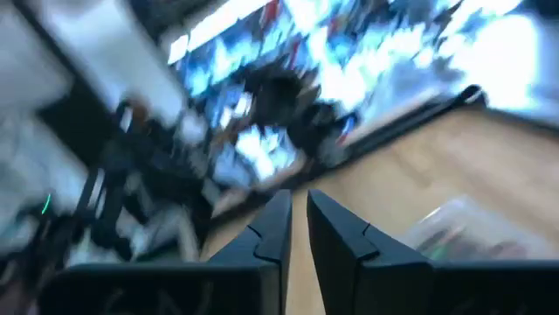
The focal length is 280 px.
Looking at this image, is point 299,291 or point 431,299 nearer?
point 431,299

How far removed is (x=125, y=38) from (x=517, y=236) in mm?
2828

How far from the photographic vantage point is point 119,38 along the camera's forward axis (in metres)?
2.368

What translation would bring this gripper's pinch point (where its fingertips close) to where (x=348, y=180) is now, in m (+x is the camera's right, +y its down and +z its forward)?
(0.147, 0.033, 0.536)

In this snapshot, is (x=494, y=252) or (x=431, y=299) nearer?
(x=431, y=299)

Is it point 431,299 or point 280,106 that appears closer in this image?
point 431,299

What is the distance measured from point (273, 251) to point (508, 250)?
419 mm

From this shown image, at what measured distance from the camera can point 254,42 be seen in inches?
113.55

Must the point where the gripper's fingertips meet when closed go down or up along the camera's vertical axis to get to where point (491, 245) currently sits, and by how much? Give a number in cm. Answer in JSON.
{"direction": "down", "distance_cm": 9.5}

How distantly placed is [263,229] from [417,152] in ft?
2.002

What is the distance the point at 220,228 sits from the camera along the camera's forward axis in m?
0.753

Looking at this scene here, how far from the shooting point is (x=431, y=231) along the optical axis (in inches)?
16.87

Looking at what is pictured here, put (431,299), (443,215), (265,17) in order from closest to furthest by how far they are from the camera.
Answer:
(431,299) → (443,215) → (265,17)

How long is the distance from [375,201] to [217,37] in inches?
106.59

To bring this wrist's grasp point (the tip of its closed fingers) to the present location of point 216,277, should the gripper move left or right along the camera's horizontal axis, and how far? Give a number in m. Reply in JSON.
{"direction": "left", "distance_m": 0.018}

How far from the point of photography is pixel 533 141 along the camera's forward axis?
1.543 feet

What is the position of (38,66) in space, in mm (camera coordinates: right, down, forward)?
(-1489, -565, 1742)

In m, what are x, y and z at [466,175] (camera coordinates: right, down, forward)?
(0.322, 0.030, 0.482)

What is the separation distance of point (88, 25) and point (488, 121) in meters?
2.738

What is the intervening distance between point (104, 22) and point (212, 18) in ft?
3.062

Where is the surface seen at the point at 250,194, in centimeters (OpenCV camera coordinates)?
(-7.8, 10.0, 77.9)

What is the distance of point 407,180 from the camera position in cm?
54.6

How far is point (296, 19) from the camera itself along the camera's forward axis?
2.914m

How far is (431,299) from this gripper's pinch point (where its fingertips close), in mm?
73

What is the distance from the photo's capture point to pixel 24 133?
155.0cm

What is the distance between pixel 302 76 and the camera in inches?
19.43

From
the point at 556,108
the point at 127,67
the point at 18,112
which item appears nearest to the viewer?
the point at 556,108
